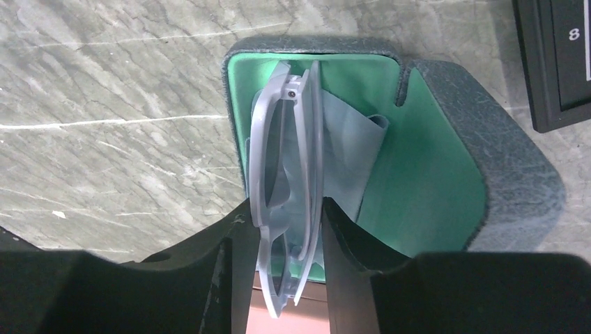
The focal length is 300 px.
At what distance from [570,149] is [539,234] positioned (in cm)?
11.3

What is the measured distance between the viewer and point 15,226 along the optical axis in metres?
0.249

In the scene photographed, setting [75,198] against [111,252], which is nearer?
[75,198]

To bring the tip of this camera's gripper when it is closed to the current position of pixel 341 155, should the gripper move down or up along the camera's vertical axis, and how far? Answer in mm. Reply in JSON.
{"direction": "up", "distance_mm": 23}

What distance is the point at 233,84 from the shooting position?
11.7 cm

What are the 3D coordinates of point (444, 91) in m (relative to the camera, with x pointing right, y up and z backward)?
(0.042, 0.022, -0.088)

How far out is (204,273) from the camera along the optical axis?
0.063 metres

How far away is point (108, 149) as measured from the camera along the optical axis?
17.5 centimetres

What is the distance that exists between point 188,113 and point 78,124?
0.069 meters

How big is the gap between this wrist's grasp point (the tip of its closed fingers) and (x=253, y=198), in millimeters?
42

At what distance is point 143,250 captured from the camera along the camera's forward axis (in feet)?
0.816

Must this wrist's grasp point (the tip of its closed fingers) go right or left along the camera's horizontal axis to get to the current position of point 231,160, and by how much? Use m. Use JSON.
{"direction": "left", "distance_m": 0.033}

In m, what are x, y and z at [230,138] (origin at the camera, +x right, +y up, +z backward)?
(-0.037, 0.014, -0.158)

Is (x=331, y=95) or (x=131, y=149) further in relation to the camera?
(x=131, y=149)

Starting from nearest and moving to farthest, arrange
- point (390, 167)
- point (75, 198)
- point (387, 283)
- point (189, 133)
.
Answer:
point (387, 283) < point (390, 167) < point (189, 133) < point (75, 198)

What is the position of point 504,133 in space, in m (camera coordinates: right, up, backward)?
(0.049, 0.008, -0.072)

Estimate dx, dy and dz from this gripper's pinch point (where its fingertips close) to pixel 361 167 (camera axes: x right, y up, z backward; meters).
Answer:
(0.032, 0.018, 0.018)

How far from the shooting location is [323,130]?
0.122m

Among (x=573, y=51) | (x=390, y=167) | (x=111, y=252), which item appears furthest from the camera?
(x=111, y=252)

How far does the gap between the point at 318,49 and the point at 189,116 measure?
7.7 cm

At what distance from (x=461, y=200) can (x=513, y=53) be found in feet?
0.261

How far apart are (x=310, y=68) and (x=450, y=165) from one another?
6.2 centimetres

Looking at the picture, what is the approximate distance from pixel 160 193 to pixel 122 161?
3.1 cm

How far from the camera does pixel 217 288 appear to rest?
72 mm

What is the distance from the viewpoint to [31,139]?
0.178m

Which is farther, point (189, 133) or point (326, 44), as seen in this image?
point (189, 133)

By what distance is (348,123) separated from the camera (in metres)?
0.121
